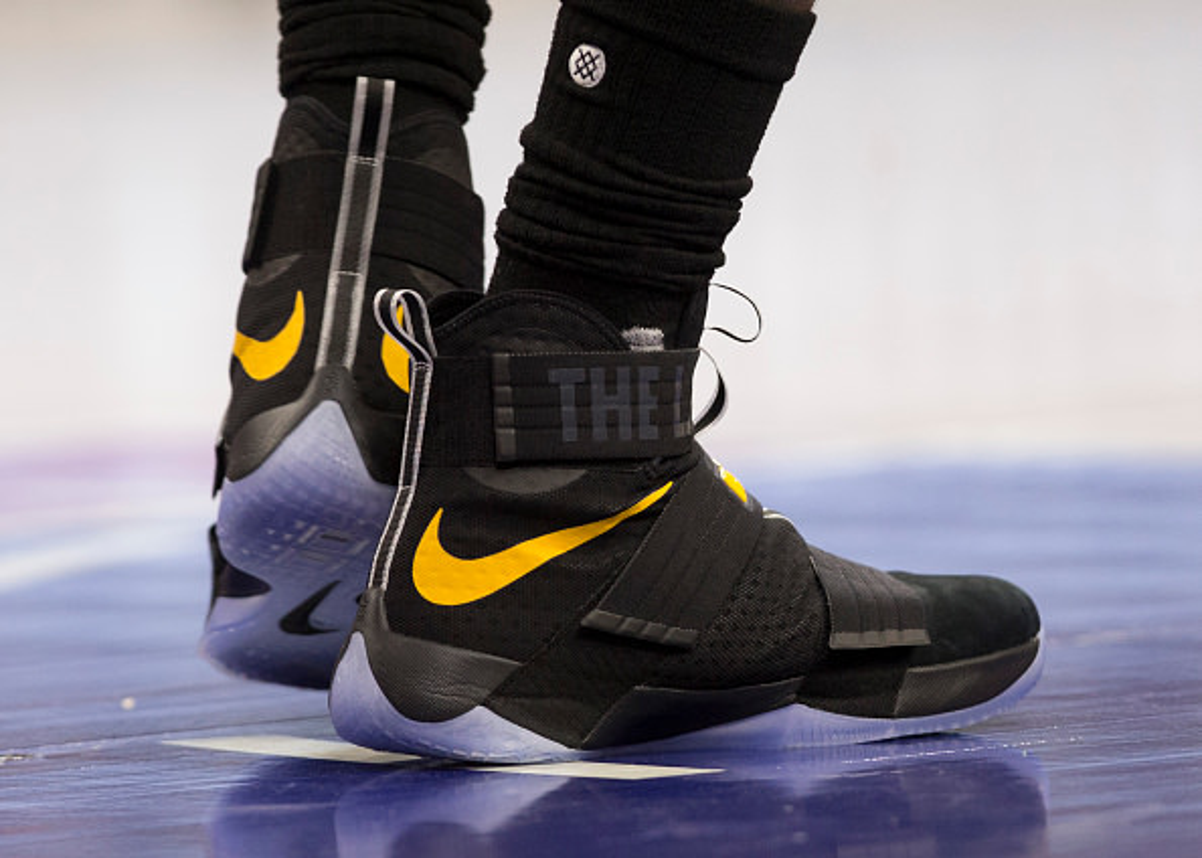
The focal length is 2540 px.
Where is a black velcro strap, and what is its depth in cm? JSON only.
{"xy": [561, 407], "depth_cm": 116.8}
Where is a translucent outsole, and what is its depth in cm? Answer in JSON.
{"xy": [531, 747], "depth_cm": 116.1}
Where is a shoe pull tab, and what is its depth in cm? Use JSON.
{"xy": [421, 357], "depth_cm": 117.7}
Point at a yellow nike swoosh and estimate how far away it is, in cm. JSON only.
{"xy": [504, 563], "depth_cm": 116.8}
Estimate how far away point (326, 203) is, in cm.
139.7
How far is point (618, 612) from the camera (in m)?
1.18
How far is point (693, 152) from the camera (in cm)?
117.3
